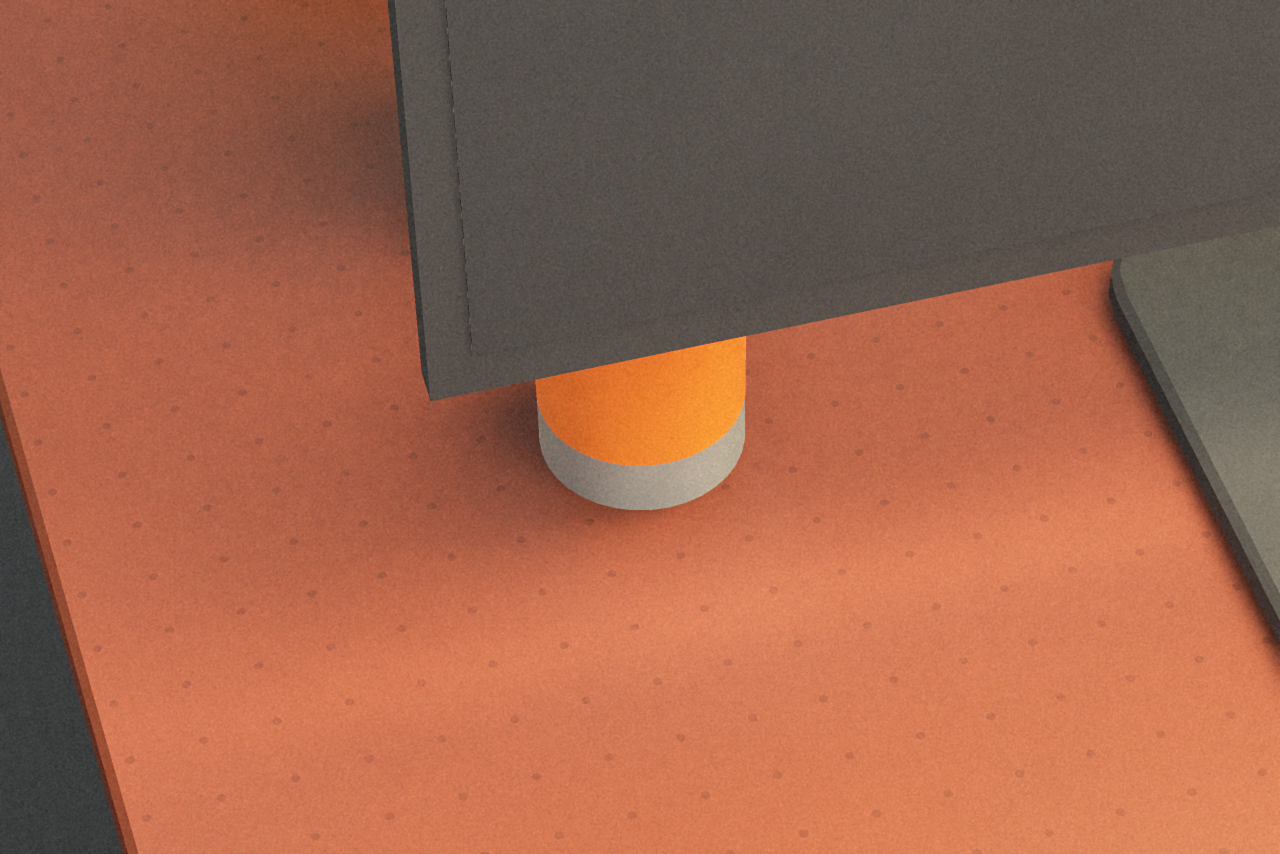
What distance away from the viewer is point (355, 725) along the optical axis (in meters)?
0.769

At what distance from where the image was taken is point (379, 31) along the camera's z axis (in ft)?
3.023

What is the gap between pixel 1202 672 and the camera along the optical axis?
30.50 inches

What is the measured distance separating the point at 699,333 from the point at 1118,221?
0.088 meters

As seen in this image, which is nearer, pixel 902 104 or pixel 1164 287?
pixel 902 104

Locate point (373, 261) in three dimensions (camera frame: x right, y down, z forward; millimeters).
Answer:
(-64, -40, 865)

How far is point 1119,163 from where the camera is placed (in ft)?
2.336

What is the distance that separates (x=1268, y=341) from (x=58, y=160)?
299mm

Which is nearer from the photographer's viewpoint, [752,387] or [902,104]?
[902,104]

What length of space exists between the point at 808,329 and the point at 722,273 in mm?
144

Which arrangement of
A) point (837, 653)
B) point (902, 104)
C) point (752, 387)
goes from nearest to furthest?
point (902, 104)
point (837, 653)
point (752, 387)

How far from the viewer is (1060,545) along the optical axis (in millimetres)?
800

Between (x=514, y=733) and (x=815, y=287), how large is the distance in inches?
4.84

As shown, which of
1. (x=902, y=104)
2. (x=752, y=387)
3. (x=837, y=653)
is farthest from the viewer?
(x=752, y=387)

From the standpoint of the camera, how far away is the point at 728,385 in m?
0.794

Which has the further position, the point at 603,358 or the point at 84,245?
the point at 84,245

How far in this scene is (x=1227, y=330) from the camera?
0.830 m

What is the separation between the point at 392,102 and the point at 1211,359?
21.9cm

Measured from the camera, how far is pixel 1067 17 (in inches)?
26.75

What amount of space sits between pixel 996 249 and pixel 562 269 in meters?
0.091

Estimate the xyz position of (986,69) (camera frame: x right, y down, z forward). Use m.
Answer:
(0.066, -0.068, 0.684)

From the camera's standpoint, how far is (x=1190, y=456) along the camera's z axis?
811 mm

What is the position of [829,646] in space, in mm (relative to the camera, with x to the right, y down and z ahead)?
(41, 48, 781)
